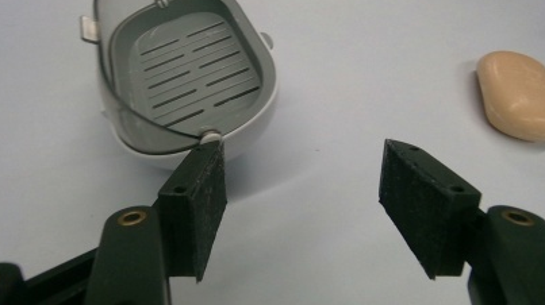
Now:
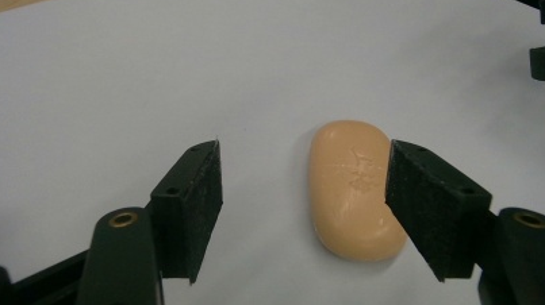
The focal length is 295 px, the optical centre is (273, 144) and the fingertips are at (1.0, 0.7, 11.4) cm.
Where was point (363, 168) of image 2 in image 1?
[533, 77]
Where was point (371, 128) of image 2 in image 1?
[531, 60]
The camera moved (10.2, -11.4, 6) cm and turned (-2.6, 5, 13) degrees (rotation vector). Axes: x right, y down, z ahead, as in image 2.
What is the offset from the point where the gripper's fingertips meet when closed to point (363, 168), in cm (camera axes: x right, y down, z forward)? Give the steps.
Same point in image 1: (533, 77)
Lens distortion: small
With the camera's turn undone = (533, 77) rotated by (2.6, -5, -13) degrees = (473, 16)
Shift in y = 16 - 168 = -152 px
Pixels from centre = 16 - 144 = -128 px
Depth = (focal length * move down - pixels from centre * move ahead) / shift = (295 * (-11.4) - (-128) * 6) / (-152) = (-3363 - (-768)) / (-152) = -2595 / (-152) = 17.1 cm
Right of the camera = (x - centre x) * depth / focal length = (363 - 273) * 17.1 / 295 = 5.2 cm
Down from the camera = (y - centre y) * depth / focal length = (168 - 144) * 17.1 / 295 = 1.4 cm
From the fingertips = (right, down, depth) - fingertips = (5.2, 1.4, 17.1) - (1.0, 0.7, 11.4) = (4.2, 0.7, 5.7) cm
If I closed now, would that point be between the fingertips? no
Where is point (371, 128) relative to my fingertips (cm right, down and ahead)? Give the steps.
Same point in image 1: (531, 60)
Lens distortion: small
With the camera's turn undone = (531, 60) rotated by (2.6, -5, -13) degrees = (468, 1)
Shift in y = 1 - 128 = -127 px
Pixels from centre = 1 - 144 = -143 px
Depth = (focal length * move down - pixels from centre * move ahead) / shift = (295 * (-11.4) - (-143) * 6) / (-127) = (-3363 - (-858)) / (-127) = -2505 / (-127) = 19.7 cm
Right of the camera = (x - centre x) * depth / focal length = (371 - 273) * 19.7 / 295 = 6.5 cm
Down from the camera = (y - centre y) * depth / focal length = (128 - 144) * 19.7 / 295 = -1.1 cm
From the fingertips = (right, down, depth) - fingertips = (6.5, -1.1, 19.7) - (1.0, 0.7, 11.4) = (5.5, -1.8, 8.3) cm
If I closed now, would that point be between the fingertips? no
